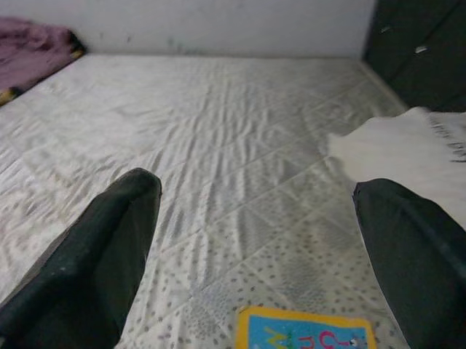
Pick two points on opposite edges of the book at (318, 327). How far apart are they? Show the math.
Actual size ≈ 19.2 cm
Endpoints: (236, 327), (371, 327)
Size in pixels = 371 − 236 = 135 px
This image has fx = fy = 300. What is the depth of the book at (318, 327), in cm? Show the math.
Distance = focal length × actual size ÷ size in pixels = 300 × 19.2 ÷ 135 = 42.7 cm
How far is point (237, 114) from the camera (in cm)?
91.5
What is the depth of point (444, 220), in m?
0.070
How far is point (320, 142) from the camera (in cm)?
79.9
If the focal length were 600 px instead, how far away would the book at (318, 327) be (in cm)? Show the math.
Distance = focal length × actual size ÷ size in pixels = 600 × 19.2 ÷ 135 = 85.3 cm
